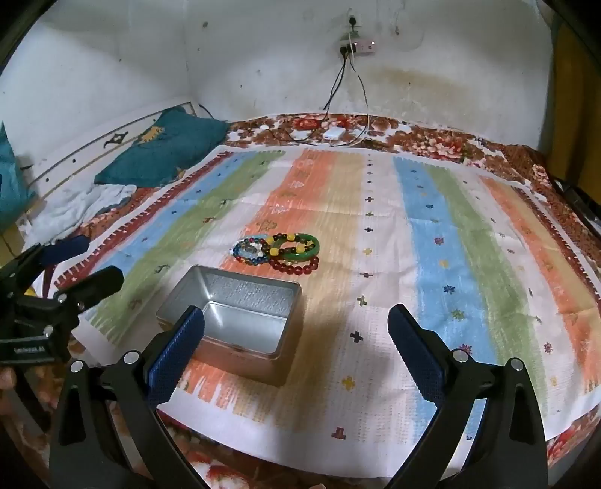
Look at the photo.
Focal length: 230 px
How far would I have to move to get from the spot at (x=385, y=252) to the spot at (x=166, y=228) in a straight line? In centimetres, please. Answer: My estimate is 46.6cm.
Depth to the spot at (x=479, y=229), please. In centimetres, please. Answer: Roughly 40.1cm from the viewpoint.
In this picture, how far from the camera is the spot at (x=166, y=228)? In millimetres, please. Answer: 471mm.
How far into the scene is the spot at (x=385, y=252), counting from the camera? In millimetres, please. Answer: I'd say 369mm.
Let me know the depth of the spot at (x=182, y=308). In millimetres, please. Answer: Its depth is about 245mm.
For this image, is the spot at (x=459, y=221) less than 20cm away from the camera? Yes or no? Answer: no
